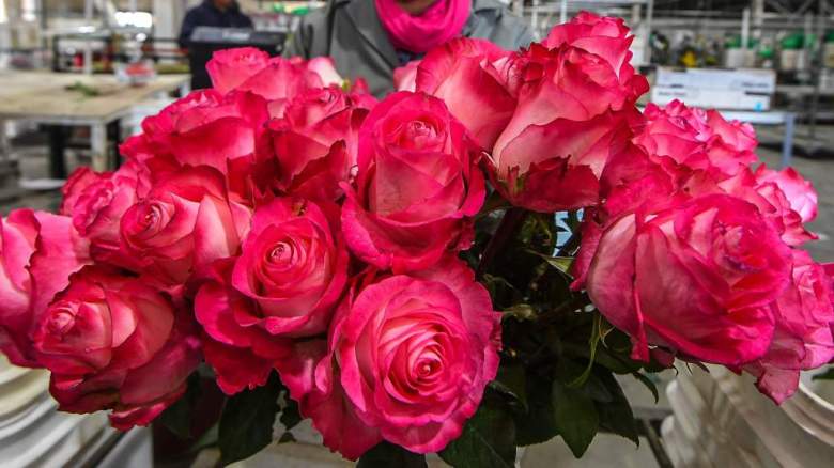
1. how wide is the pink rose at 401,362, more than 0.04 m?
Yes.
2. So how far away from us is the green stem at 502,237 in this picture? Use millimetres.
557 mm.
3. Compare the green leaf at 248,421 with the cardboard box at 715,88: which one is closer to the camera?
The green leaf.
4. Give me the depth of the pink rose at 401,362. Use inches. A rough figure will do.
18 in.
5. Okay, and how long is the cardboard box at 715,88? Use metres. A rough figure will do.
0.40 m.
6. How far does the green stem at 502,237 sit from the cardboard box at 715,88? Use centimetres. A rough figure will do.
282 cm.
